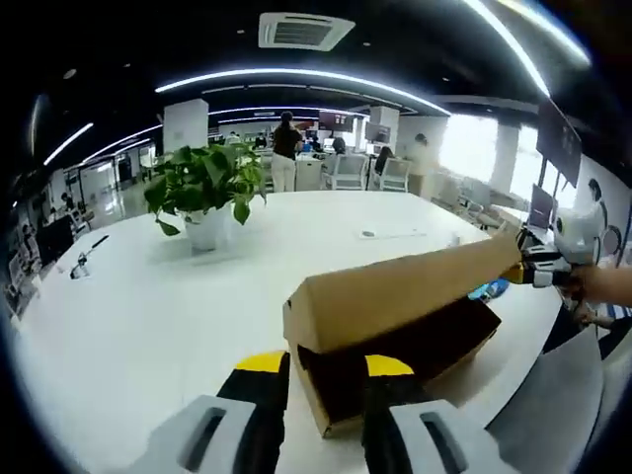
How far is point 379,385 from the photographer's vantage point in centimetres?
7.2

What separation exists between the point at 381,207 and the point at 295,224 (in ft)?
1.473

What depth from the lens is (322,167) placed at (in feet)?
9.804

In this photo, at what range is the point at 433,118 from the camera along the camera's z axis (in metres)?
4.204

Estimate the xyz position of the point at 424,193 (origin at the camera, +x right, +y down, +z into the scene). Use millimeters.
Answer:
(1972, -1281, 3710)

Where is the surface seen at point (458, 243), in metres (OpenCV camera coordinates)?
(0.316, -0.032, 0.422)

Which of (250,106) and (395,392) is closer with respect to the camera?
(395,392)

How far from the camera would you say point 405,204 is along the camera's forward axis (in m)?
1.035

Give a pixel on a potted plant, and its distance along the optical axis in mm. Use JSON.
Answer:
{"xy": [207, 189], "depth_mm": 397}

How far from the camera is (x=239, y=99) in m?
4.304

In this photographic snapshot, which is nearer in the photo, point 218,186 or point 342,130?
point 218,186

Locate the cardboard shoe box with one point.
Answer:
[418,369]

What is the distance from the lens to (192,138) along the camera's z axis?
150.37 inches

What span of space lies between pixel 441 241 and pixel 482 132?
4835 mm

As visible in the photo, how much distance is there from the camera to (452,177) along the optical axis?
3.800 m

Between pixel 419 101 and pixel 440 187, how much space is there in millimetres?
2262

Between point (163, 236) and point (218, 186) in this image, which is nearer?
point (218, 186)

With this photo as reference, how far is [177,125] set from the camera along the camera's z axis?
3.416 metres

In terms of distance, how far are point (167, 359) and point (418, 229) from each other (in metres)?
0.841
